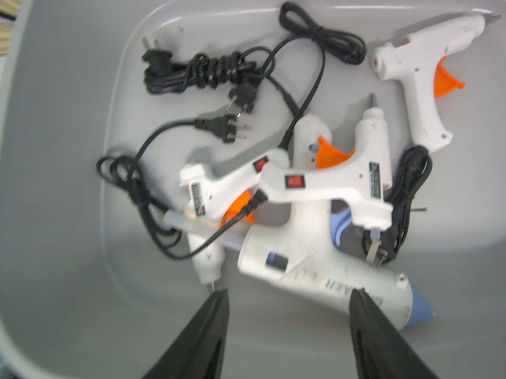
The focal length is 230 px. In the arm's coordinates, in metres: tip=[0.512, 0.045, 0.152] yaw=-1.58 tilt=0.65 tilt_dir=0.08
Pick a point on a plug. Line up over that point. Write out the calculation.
Plug: pixel (156, 56)
Spot straight below the gripper: (296, 261)
Error right in the image ≈ -0.144 m
Error up in the image ≈ 0.182 m
Image right, in the arm's axes = (cos(yaw), sin(yaw)) = (cos(-1.58), sin(-1.58)) = (-0.009, -1.000)
Image up, in the arm's axes = (-sin(yaw), cos(yaw)) = (1.000, -0.009)
Move = error right × image right + error up × image up = -0.144 × (-0.009, -1.000) + 0.182 × (1.000, -0.009) = (0.183, 0.142) m
Target = tip + move = (0.512, 0.045) + (0.183, 0.142) = (0.695, 0.187) m
Distance to move = √(0.183² + 0.142²) = 0.232 m
Lined up to begin with (within 0.02 m)? 0.232 ≥ 0.02, so no
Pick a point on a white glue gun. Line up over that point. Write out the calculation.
White glue gun: pixel (406, 63)
Spot straight below the gripper: (296, 261)
Error right in the image ≈ 0.103 m
Error up in the image ≈ 0.167 m
Image right, in the arm's axes = (cos(yaw), sin(yaw)) = (cos(-1.58), sin(-1.58)) = (-0.009, -1.000)
Image up, in the arm's axes = (-sin(yaw), cos(yaw)) = (1.000, -0.009)
Move = error right × image right + error up × image up = 0.103 × (-0.009, -1.000) + 0.167 × (1.000, -0.009) = (0.166, -0.105) m
Target = tip + move = (0.512, 0.045) + (0.166, -0.105) = (0.678, -0.060) m
Distance to move = √(0.166² + (-0.105)²) = 0.196 m
Lined up to begin with (within 0.02 m)? 0.196 ≥ 0.02, so no
